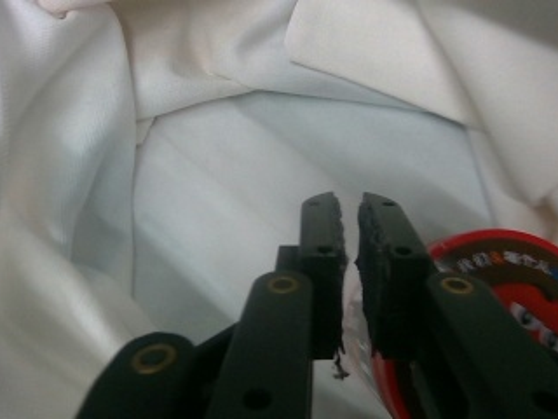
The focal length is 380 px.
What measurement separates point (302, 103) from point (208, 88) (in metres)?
0.045

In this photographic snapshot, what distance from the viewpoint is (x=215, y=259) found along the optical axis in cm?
17.1

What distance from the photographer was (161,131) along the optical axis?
0.605 feet

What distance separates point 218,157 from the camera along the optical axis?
0.182m

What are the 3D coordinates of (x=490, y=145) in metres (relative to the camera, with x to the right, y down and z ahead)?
(0.097, -0.029, 0.165)

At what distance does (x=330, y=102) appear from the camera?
186 mm

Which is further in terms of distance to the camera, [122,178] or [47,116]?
[122,178]

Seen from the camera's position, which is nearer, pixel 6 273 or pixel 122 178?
pixel 6 273

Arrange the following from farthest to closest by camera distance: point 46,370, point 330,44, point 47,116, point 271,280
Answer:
point 330,44
point 47,116
point 46,370
point 271,280

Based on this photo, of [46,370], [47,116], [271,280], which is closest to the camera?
[271,280]

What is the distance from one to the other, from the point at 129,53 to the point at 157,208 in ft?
0.221

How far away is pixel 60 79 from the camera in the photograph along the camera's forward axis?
143 millimetres

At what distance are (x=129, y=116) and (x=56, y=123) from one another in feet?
0.092

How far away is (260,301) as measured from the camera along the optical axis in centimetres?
6.8

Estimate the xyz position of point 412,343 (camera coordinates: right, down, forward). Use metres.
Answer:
(0.028, 0.028, 0.077)

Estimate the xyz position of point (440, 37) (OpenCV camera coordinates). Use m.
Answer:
(0.068, -0.072, 0.154)

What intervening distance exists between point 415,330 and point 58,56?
0.147m

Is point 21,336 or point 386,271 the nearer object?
point 386,271

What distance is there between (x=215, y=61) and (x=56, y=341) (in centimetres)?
12.6

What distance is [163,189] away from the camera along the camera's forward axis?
0.179 metres

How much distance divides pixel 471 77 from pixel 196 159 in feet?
0.409

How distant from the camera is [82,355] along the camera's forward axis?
0.123 meters

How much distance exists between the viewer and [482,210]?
17.1cm
